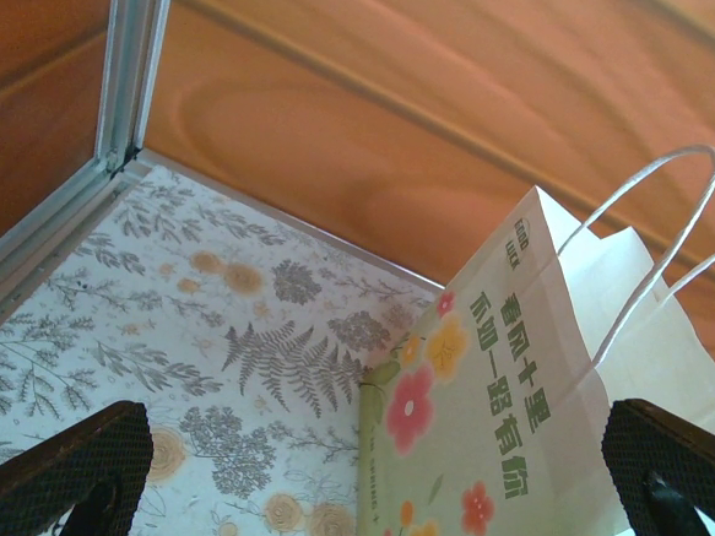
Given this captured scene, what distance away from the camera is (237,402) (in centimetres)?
41.1

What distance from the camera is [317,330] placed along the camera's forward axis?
50.0 cm

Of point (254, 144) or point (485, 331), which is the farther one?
point (254, 144)

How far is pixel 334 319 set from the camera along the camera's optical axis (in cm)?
52.1

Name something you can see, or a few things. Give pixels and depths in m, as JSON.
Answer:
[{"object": "paper bag", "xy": [502, 420], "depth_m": 0.270}]

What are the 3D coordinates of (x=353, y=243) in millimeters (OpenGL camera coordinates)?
(-5, 34, -655)

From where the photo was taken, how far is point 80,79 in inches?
18.43

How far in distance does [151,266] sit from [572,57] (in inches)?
18.27

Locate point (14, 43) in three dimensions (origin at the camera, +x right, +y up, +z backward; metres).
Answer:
(-0.259, 0.169, -0.360)

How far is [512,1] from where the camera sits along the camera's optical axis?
444 millimetres

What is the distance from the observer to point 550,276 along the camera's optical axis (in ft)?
0.87

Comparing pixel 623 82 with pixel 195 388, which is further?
pixel 623 82

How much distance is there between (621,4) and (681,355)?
340mm

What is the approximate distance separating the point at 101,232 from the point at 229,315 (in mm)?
148

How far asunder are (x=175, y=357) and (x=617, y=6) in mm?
513

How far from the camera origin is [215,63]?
1.713 feet

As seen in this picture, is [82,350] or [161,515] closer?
[161,515]

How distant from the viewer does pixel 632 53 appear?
0.46m
